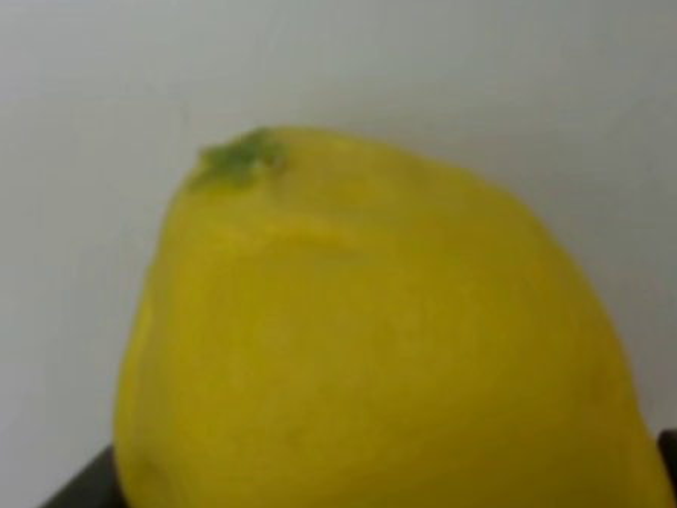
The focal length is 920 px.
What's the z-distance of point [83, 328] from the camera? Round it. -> 0.13m
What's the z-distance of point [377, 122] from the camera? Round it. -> 0.12m
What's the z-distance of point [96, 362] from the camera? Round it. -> 0.14m
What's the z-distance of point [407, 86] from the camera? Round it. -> 0.12m
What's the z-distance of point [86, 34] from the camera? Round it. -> 0.12m
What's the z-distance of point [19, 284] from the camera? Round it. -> 0.13m
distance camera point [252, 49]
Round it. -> 0.12m
